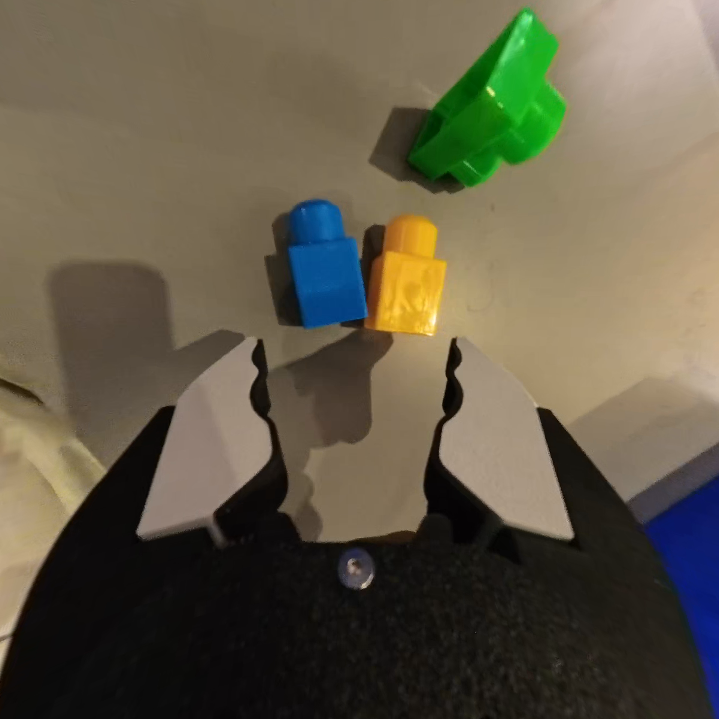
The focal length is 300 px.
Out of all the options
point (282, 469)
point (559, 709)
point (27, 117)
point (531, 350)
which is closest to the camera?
point (559, 709)

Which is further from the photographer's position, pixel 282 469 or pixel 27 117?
pixel 27 117

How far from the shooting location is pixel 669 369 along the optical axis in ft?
0.721

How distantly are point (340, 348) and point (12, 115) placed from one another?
0.181 metres

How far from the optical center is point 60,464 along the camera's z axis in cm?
16.2

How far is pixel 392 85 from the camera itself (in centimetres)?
16.0

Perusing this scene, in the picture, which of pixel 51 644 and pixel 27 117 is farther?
pixel 27 117

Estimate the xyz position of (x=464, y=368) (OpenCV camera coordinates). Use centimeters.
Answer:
(3.6, 0.3, 10.4)

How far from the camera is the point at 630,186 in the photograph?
0.192m

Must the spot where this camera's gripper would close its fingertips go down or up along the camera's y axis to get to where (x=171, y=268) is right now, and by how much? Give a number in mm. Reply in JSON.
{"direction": "up", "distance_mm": 37}

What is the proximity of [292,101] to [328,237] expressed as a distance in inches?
3.10

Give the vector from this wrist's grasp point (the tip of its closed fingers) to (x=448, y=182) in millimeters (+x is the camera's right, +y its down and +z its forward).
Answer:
(52, -92, 29)

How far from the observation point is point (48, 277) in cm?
14.6

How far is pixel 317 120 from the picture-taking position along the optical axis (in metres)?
0.156

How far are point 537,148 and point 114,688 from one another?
18.6 cm

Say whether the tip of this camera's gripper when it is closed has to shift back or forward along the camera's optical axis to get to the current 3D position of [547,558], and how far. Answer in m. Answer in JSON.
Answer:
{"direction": "back", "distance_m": 0.089}

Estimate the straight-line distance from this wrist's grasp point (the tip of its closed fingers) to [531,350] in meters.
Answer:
0.127

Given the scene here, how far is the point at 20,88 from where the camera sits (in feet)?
0.438

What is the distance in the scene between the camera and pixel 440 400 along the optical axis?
193 millimetres

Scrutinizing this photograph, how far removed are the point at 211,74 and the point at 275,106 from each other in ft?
0.103

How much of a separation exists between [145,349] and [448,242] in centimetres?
17.8

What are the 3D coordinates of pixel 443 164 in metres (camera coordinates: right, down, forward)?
(0.042, -0.098, 0.151)

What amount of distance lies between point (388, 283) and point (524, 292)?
0.338ft

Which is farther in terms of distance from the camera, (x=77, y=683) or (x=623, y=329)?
(x=623, y=329)

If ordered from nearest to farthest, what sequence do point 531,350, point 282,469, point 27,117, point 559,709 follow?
1. point 559,709
2. point 282,469
3. point 27,117
4. point 531,350

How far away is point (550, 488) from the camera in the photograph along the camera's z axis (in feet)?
0.216

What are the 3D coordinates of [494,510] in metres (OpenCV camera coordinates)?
(0.028, 0.031, 0.062)
